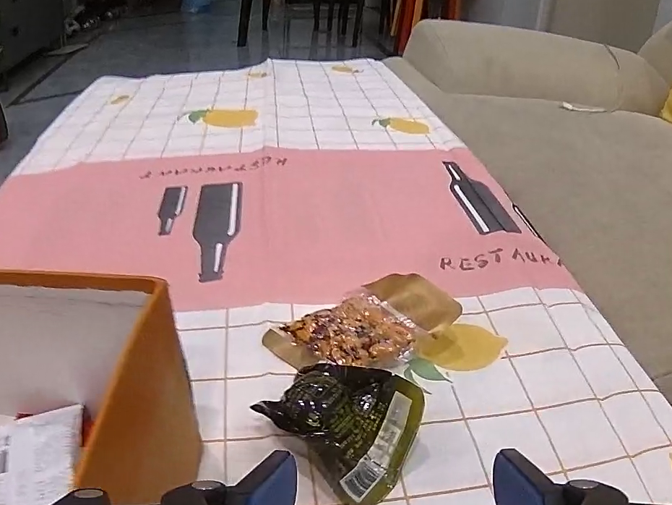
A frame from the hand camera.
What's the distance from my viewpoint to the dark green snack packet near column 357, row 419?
About 29.9 cm from the camera.
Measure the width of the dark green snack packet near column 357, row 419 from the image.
It's about 8.1 cm across.
